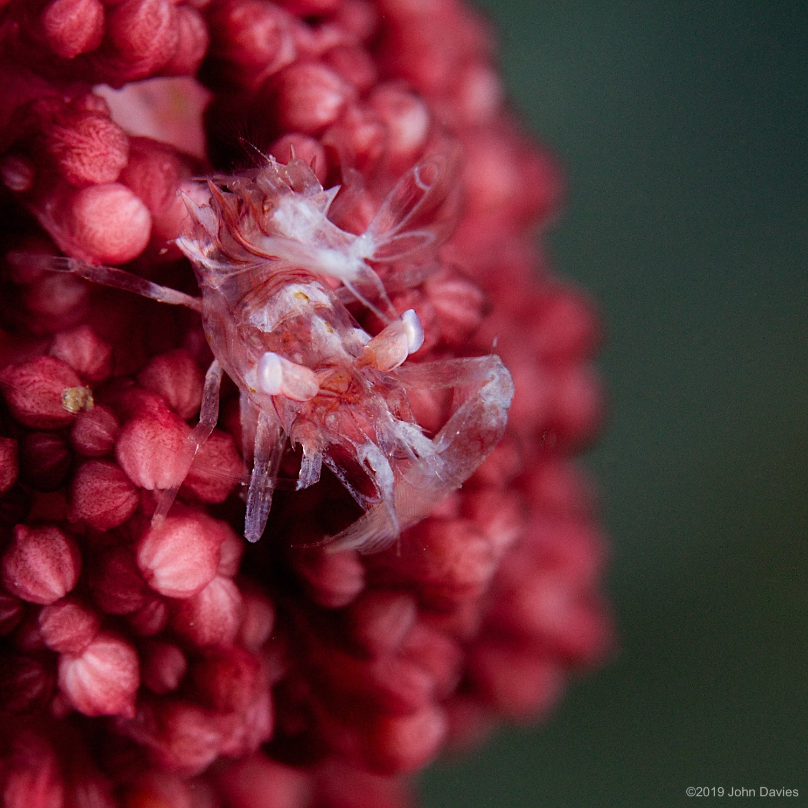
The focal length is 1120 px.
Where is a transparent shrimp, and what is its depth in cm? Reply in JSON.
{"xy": [325, 346], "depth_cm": 3.2}
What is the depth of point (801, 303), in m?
0.04
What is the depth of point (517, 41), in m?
0.05
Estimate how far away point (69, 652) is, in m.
0.03
